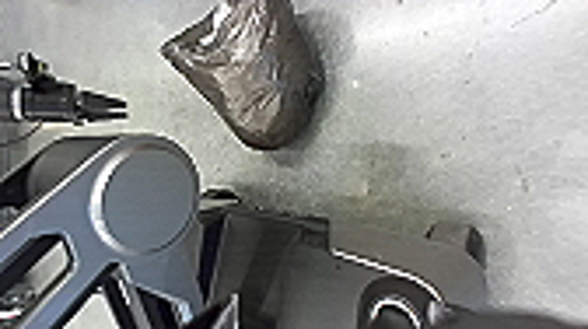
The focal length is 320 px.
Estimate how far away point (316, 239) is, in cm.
46.2
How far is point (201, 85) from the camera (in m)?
0.68
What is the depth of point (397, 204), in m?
0.62
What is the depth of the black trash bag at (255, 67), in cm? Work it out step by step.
True size ≈ 22.8 cm
Edges: (214, 105), (297, 30)
Apparent size = sqrt((297 - 214)^2 + (105 - 30)^2) = 112 px
Depth = focal length * true size / apparent size = 320 * 22.8 / 112 = 65.1 cm
